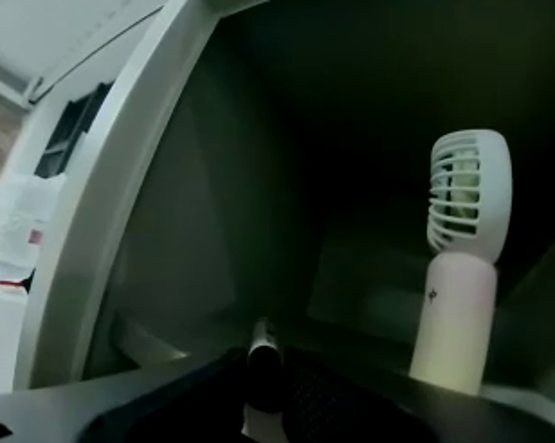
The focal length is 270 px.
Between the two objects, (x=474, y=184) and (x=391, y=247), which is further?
(x=391, y=247)

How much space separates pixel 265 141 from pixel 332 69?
96mm

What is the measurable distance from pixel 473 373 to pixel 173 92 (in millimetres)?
198

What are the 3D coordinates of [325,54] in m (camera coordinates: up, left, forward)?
(0.131, -0.038, 0.191)

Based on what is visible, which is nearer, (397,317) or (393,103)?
(393,103)

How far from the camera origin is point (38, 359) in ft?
0.30

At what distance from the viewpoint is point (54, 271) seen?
0.10 m

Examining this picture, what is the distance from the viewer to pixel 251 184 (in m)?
0.26

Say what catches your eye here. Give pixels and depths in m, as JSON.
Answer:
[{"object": "white handheld fan", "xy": [465, 258], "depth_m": 0.097}]

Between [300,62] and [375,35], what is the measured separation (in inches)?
2.62

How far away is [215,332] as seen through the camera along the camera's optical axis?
23.6cm

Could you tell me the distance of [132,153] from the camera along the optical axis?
0.13 metres

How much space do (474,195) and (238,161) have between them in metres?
0.19

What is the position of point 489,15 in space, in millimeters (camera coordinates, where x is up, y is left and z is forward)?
(125, -131, 118)

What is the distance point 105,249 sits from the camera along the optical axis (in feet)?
0.39

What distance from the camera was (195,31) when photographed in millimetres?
146

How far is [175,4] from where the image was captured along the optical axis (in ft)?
0.47
